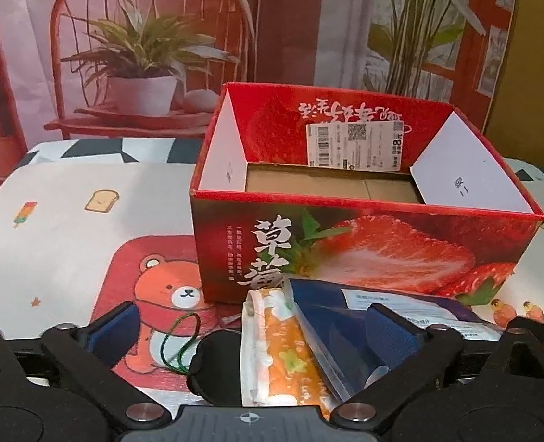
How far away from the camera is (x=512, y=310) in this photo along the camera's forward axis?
331 millimetres

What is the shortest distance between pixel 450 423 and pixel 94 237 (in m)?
0.410

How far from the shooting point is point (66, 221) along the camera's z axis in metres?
0.401

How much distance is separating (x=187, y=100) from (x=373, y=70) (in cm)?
36.2

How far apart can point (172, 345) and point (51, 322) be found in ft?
0.418

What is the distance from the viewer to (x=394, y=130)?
1.458 feet

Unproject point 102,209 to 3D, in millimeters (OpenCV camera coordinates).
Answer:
(-214, -14, 422)

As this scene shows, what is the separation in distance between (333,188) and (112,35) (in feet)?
1.597

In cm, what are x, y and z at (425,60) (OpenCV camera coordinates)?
(29.6, -30.4, 59.4)

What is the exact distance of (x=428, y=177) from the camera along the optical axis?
0.435m

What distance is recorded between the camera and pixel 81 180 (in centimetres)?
46.8

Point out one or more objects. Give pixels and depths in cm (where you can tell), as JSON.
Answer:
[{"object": "orange packet", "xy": [281, 358], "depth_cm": 19.4}, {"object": "barcode sticker", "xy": [356, 146], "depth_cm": 46.0}, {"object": "open red strawberry box", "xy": [363, 242], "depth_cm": 27.1}, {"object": "dark blue packet", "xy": [358, 319]}, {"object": "tablecloth", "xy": [55, 223], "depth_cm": 39.6}]

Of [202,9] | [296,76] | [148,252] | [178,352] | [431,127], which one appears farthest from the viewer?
[296,76]

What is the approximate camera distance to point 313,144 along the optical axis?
0.460m

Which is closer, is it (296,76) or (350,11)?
(350,11)

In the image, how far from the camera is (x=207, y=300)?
0.330 m

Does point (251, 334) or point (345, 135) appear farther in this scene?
point (345, 135)

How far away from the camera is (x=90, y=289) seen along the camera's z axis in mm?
330
